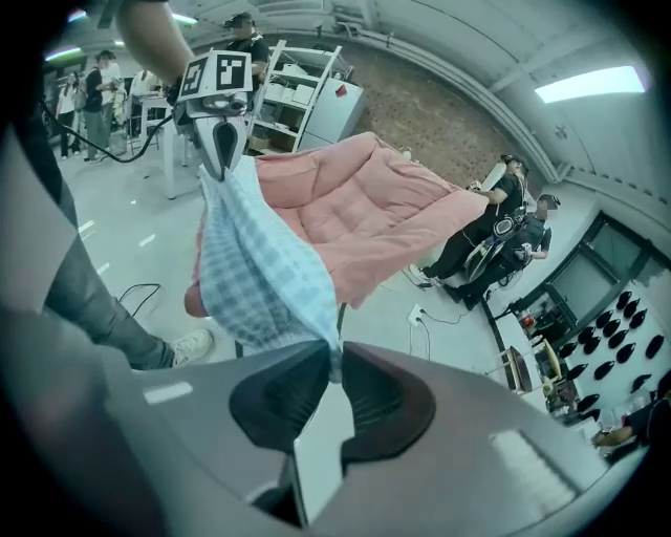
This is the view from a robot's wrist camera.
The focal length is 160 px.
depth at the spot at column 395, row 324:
42.2 in
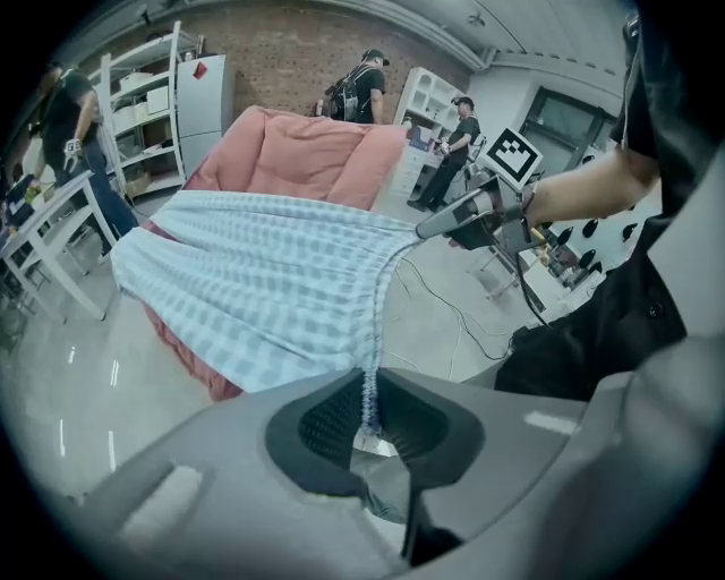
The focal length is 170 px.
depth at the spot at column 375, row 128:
16.2 in
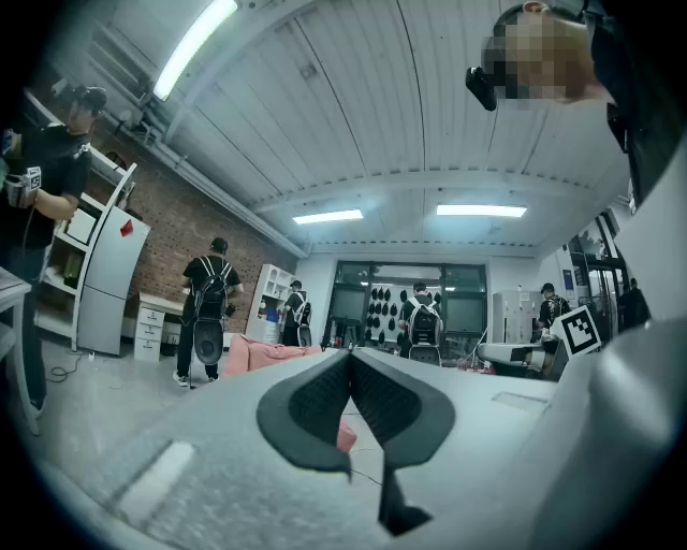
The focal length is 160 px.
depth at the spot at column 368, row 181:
77.4 in
